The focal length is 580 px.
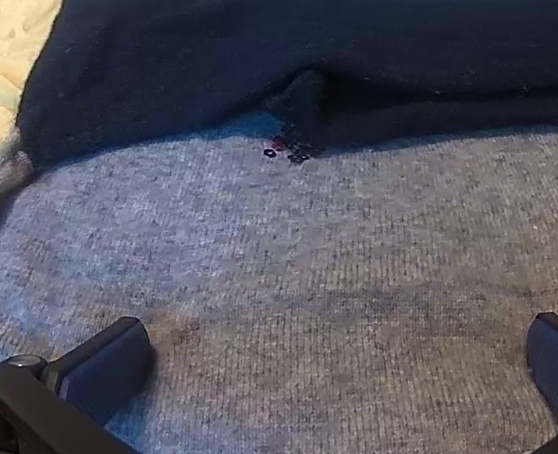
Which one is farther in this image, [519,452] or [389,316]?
[389,316]

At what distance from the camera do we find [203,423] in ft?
0.426

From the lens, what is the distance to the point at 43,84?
0.231m

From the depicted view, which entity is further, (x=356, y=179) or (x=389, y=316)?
(x=356, y=179)

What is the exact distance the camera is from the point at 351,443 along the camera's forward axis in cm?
12.4

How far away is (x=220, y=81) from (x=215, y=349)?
0.107 m

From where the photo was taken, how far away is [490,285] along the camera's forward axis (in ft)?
0.502

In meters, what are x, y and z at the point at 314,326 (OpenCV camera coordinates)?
(0.009, 0.025, 0.148)

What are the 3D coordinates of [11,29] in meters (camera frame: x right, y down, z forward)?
(-0.159, -0.111, 0.301)

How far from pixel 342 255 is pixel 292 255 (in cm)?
1.4

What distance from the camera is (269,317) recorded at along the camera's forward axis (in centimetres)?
15.1

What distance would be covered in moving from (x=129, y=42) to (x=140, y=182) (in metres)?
0.085

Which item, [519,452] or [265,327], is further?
[265,327]

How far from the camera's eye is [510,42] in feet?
0.726

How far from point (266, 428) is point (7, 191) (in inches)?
4.88

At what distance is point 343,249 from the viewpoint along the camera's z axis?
0.546 feet

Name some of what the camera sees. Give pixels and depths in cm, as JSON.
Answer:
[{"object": "grey sweater", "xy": [349, 227], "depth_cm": 17.3}]

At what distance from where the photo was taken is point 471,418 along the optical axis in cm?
12.6
